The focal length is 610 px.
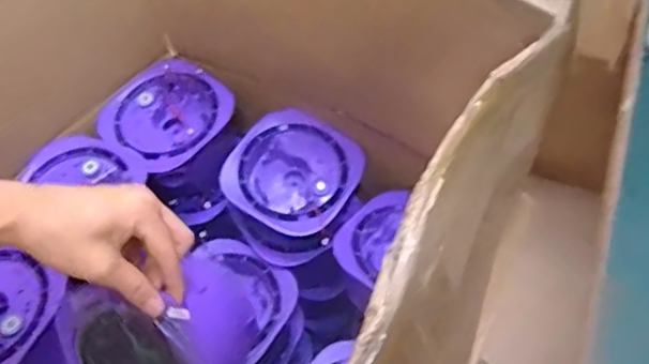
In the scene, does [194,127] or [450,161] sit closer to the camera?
[450,161]

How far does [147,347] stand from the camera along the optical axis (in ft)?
1.525

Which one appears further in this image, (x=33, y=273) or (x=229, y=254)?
(x=229, y=254)

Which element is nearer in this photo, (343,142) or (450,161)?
(450,161)

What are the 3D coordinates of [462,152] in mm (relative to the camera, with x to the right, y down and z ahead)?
(87, -19, 386)

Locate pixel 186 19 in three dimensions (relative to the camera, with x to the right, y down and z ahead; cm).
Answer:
(-15.4, -18.2, 68.7)

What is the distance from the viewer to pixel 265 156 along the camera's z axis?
0.707 meters

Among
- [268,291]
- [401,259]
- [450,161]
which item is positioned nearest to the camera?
[401,259]

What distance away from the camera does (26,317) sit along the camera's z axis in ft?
1.831

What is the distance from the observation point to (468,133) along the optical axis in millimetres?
384

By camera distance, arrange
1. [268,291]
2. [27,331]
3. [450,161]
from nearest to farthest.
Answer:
[450,161]
[27,331]
[268,291]

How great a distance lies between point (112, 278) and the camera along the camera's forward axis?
0.412 metres

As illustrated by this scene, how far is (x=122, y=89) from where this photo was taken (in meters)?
0.725

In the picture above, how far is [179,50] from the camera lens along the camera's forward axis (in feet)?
2.367

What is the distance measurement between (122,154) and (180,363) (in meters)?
0.282

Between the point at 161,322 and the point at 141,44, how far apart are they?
1.209 feet

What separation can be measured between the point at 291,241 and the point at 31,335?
0.278 m

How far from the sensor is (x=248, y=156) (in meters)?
0.699

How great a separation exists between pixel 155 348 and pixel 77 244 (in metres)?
0.112

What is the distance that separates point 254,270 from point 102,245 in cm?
29.8

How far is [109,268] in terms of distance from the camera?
1.342 feet

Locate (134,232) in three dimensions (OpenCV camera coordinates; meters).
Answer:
(-0.129, 0.034, 0.415)

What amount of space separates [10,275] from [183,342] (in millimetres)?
243
